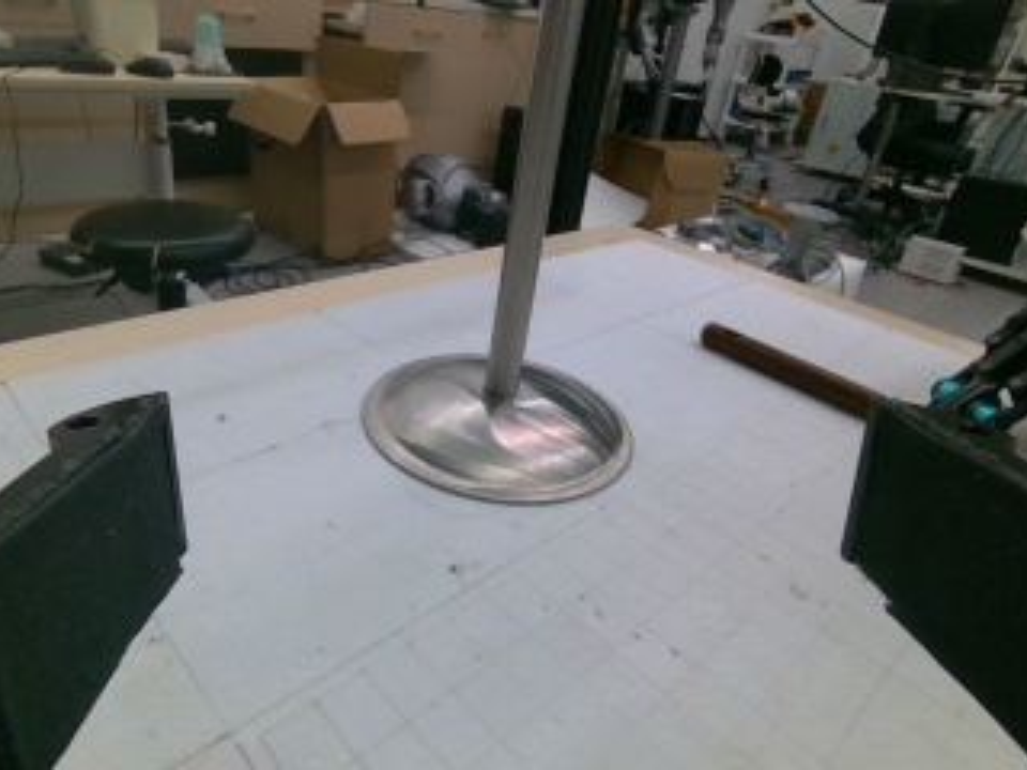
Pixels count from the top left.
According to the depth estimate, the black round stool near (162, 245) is 117 centimetres from the camera.
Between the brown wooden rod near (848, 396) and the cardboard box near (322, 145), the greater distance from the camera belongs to the cardboard box.
